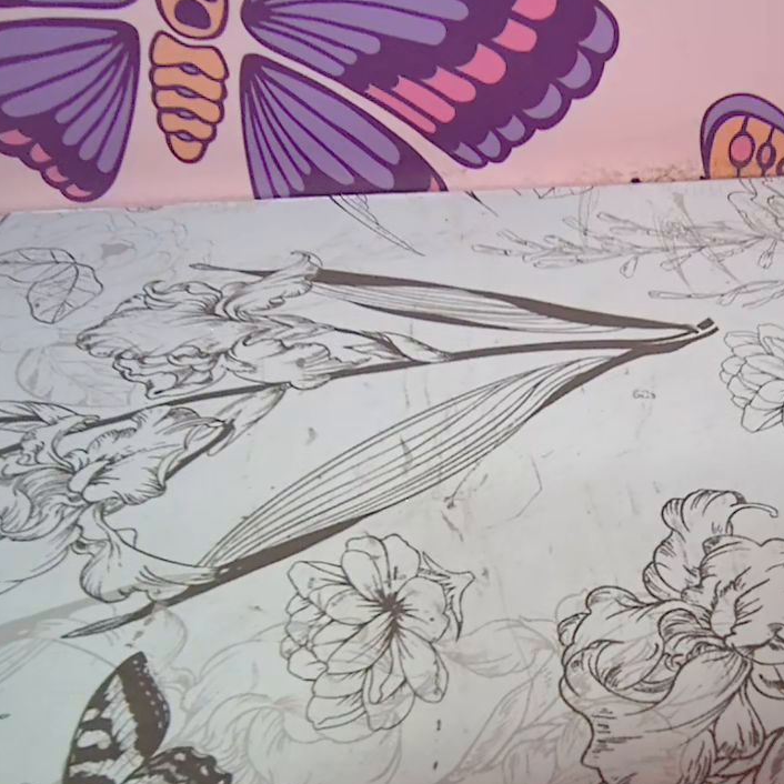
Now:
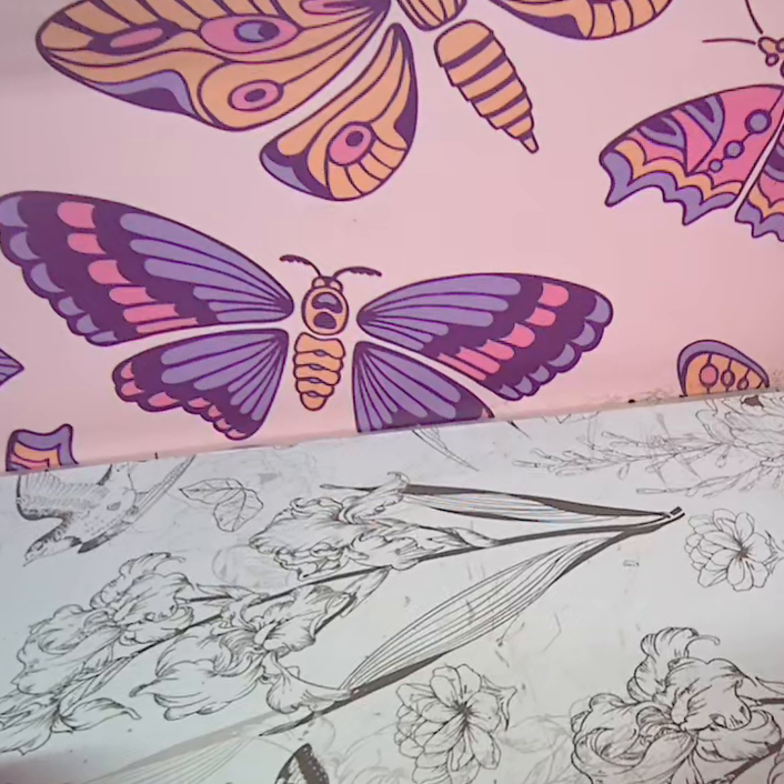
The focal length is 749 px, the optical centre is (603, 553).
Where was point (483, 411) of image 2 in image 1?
[432, 180]
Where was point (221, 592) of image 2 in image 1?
[25, 411]
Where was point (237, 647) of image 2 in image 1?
[41, 496]
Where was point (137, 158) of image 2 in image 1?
out of view
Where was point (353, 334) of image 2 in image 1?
[238, 41]
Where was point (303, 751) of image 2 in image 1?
[132, 664]
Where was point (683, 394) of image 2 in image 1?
[706, 175]
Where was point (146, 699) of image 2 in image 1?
out of view
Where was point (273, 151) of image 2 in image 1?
out of view
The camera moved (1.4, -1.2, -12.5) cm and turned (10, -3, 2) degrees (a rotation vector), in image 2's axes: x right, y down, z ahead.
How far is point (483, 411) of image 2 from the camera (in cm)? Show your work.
In image 1: (432, 180)
Lens distortion: small, but non-square pixels can throw off triangulation
Depth ≈ 56.2 cm
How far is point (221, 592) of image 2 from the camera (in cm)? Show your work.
In image 1: (25, 411)
Lens distortion: small, but non-square pixels can throw off triangulation
Depth ≈ 41.3 cm
